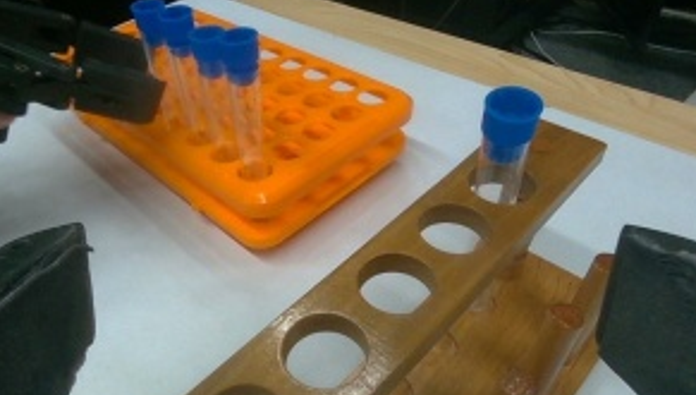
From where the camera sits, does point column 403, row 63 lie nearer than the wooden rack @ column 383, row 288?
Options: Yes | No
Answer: No
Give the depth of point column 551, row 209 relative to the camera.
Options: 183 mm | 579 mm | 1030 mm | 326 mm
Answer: 183 mm
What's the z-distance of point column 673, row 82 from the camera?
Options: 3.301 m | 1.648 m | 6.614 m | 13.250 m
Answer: 1.648 m
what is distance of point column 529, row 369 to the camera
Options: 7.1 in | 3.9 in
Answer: 7.1 in
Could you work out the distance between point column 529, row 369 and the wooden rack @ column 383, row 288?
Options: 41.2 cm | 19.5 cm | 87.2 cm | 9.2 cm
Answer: 9.2 cm
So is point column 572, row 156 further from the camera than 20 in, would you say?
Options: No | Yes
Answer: No
